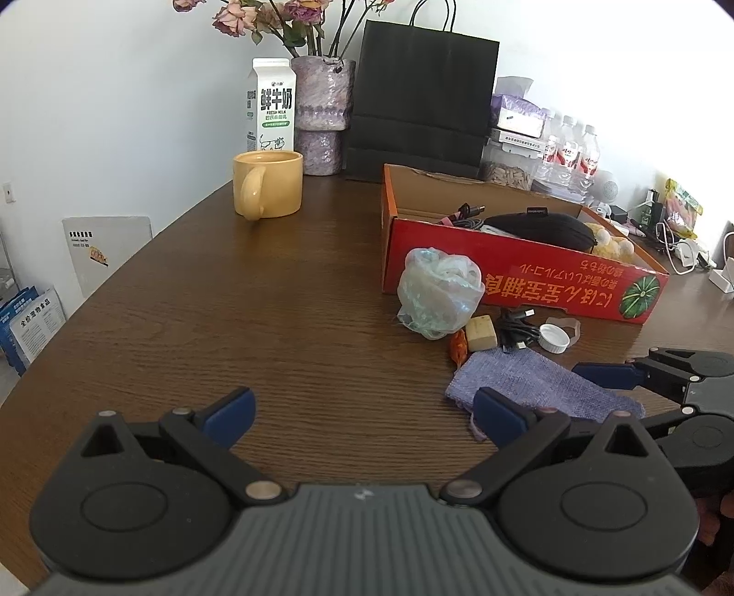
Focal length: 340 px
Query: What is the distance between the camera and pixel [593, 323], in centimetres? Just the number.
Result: 29.9
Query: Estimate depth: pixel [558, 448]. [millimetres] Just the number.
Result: 78
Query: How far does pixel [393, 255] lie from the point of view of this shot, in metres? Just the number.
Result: 0.278
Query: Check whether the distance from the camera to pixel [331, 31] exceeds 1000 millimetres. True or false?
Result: False.
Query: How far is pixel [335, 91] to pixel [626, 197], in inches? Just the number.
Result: 30.9
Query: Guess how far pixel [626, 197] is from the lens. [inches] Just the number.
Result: 27.3
